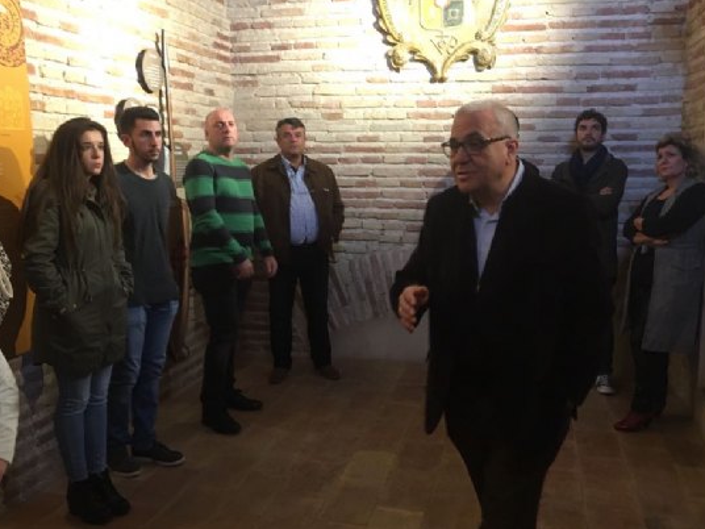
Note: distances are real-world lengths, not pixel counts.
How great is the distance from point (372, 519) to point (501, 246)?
63.2 inches

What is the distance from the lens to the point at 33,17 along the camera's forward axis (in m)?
3.29

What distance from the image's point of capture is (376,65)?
17.2 feet

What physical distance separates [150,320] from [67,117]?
114 cm

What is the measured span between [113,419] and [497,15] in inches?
147

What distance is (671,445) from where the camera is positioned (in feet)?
12.4

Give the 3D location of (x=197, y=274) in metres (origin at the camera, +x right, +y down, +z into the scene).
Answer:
(-0.89, 0.06, 3.92)

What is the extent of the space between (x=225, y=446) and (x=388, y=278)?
6.85 feet

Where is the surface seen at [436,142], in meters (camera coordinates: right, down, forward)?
(0.65, -0.95, 5.22)

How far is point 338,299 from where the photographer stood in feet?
18.3

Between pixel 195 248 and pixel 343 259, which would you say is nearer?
pixel 195 248

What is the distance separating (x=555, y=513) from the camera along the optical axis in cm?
306

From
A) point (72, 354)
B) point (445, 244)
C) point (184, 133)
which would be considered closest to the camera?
point (445, 244)

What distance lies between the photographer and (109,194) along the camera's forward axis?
2989mm

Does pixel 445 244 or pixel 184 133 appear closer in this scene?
pixel 445 244

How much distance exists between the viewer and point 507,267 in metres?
2.04

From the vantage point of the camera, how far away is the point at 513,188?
6.96 feet

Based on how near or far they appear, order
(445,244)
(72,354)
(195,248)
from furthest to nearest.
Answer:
(195,248)
(72,354)
(445,244)

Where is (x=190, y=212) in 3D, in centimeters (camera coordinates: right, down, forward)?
(-100, -32, 416)

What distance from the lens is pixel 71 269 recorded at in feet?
9.26

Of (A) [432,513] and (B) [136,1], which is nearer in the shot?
(A) [432,513]

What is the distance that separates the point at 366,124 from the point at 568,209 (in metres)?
3.44

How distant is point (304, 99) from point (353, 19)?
28.7 inches
